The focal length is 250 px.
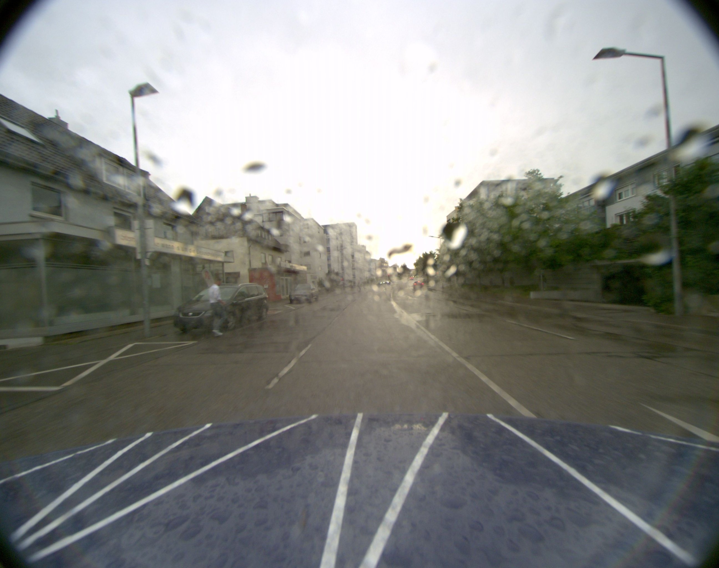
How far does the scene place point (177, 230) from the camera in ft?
51.5

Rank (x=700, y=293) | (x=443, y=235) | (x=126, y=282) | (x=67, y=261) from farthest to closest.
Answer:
(x=443, y=235)
(x=67, y=261)
(x=126, y=282)
(x=700, y=293)

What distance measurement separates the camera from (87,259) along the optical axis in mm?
11178

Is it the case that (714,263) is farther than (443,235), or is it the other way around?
(443,235)

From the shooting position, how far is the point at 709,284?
7642 mm

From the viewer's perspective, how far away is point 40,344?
7247mm

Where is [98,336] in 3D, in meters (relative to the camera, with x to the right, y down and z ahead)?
(-9.11, 1.73, 8.77)

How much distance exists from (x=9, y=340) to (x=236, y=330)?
5.85 meters

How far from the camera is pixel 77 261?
11.2 meters

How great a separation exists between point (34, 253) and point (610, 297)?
2877cm

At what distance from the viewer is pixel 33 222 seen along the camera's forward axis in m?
8.77

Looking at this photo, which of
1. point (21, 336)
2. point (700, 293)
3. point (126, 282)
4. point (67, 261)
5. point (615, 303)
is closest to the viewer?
point (21, 336)

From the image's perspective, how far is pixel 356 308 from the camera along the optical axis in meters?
16.7

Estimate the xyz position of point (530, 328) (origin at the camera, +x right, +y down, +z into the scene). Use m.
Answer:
(5.59, 1.37, 8.30)

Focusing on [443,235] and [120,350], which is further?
[443,235]

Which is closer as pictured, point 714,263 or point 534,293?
point 714,263

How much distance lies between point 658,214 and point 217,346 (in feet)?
48.5

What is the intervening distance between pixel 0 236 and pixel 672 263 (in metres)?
20.3

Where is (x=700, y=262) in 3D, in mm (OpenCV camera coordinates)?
(10500, -744, 7804)

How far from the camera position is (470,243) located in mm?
27134

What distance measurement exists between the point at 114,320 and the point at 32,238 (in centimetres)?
343

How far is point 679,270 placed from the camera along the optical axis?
802 centimetres

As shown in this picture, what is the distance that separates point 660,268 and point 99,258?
21.6 metres
